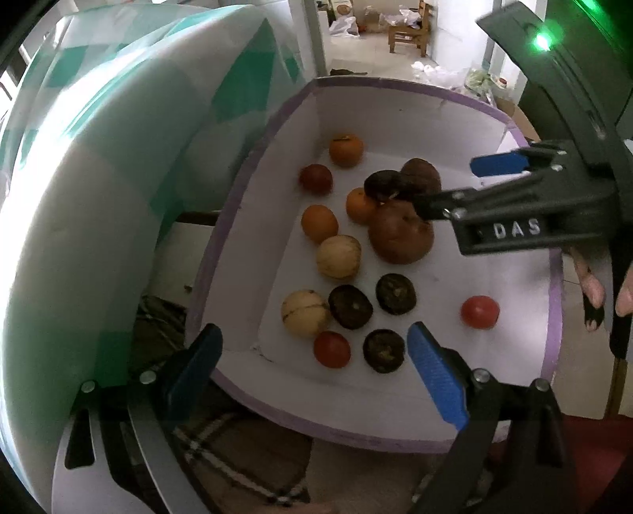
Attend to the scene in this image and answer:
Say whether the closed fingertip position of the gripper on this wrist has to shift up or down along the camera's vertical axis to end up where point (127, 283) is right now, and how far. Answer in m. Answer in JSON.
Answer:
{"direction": "up", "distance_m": 0.024}

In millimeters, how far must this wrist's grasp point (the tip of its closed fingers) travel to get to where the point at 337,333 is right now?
89

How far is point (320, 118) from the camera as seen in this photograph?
0.270 meters

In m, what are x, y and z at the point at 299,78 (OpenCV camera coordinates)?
(-0.018, -0.199, 0.213)

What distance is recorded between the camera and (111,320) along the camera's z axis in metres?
0.077

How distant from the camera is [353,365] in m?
0.213

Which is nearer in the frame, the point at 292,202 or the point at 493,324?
the point at 493,324

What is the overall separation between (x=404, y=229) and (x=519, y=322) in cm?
14.3

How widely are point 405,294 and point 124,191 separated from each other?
0.722 ft

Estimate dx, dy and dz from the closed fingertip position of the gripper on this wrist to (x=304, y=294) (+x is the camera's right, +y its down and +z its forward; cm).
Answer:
(-0.9, -0.4, 8.3)

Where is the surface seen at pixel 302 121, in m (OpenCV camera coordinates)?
(-0.015, -0.152, 0.237)

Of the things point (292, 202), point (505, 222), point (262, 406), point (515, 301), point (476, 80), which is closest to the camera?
point (505, 222)

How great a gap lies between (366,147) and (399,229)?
0.160 m

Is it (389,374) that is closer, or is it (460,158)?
(389,374)

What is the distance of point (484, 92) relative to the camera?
2.543ft

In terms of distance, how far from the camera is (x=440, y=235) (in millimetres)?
253

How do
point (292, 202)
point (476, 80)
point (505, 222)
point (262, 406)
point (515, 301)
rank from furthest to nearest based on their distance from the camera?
point (476, 80)
point (292, 202)
point (515, 301)
point (262, 406)
point (505, 222)

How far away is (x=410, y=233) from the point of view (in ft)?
0.665

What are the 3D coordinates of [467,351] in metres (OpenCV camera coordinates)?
(0.156, 0.094, 0.203)

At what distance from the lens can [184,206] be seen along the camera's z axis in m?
0.168

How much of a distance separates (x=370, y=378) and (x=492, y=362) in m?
0.124

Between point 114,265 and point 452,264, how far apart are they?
28.5cm

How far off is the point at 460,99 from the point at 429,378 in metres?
0.288

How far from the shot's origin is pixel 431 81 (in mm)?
1117

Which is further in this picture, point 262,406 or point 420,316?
point 420,316

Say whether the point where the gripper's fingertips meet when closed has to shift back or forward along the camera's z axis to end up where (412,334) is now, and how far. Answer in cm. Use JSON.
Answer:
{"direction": "back", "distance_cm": 2.5}

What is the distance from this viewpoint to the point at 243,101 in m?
0.153
